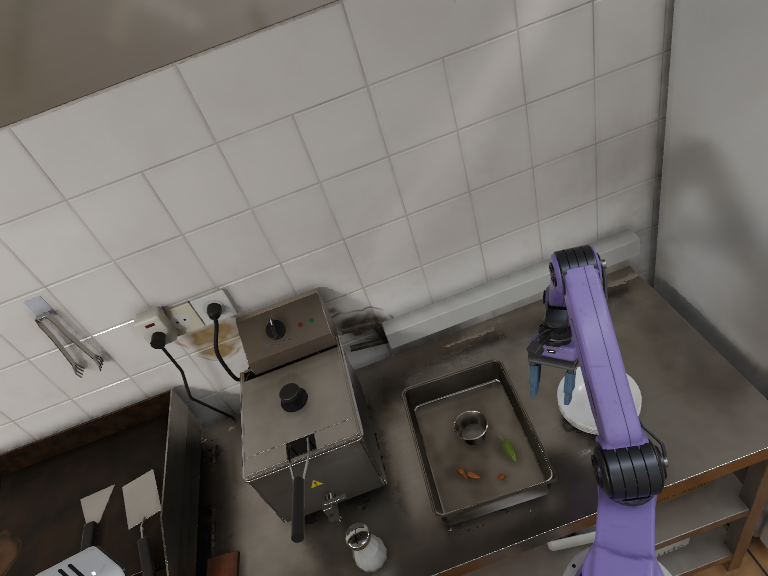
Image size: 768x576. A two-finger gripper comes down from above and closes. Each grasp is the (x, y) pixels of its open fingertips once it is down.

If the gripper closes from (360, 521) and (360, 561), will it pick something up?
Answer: Yes

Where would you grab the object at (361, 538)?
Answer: [[347, 553], [375, 529]]

